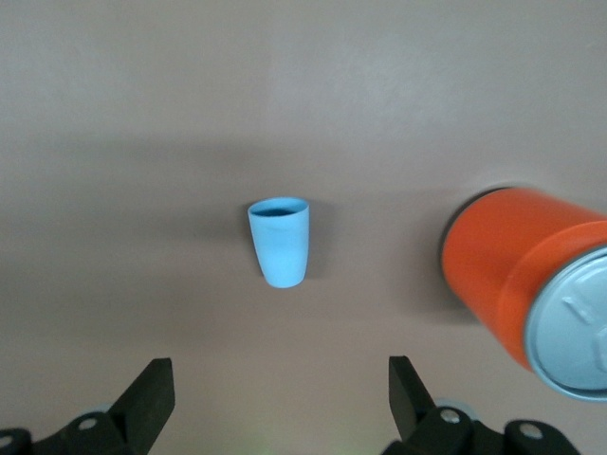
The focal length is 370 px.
- deeper of point x=385, y=399 and the cup near x=280, y=242: Point x=385, y=399.
- camera-to-point x=183, y=280 distance: 53.4 centimetres.
- which farther point x=138, y=35 or point x=487, y=339: Point x=487, y=339.
- direct distance point x=512, y=185–the cup near x=280, y=242: 31.7 centimetres.
- point x=472, y=264 camera range: 43.0 centimetres.
- estimated 3D distance, point x=138, y=35 to point x=183, y=280: 32.1 centimetres.
- camera depth of point x=43, y=118: 46.2 centimetres.
- estimated depth of point x=512, y=185: 48.6 centimetres.
